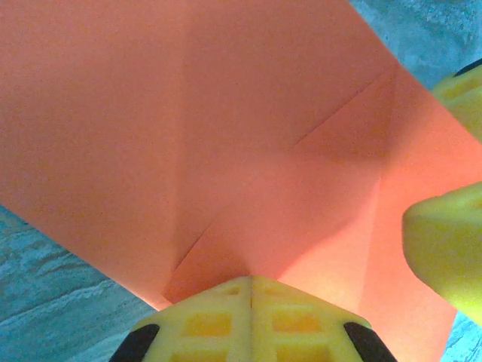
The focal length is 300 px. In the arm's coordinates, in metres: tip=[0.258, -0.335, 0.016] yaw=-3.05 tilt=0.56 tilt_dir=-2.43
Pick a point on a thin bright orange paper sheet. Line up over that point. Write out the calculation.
Thin bright orange paper sheet: at (199, 143)
Where the gripper would land: (248, 292)
Gap right in the picture ≈ -0.016 m
Gap up in the picture ≈ 0.047 m
Picture right, in the arm's axes = (cos(yaw), sin(yaw)) = (cos(-3.05), sin(-3.05)) = (-0.996, -0.091)
Picture up, in the arm's axes = (-sin(yaw), cos(yaw)) = (0.091, -0.996)
Move = gap right × picture right + gap up × picture up = -0.016 × (-0.996, -0.091) + 0.047 × (0.091, -0.996) = (0.020, -0.045) m
Goal = tip + move = (0.258, -0.335) + (0.020, -0.045) = (0.278, -0.380) m
Length of the move = √(0.020² + (-0.045)²) = 0.049 m
Lined up to begin with (within 0.02 m)? 0.049 ≥ 0.02, so no
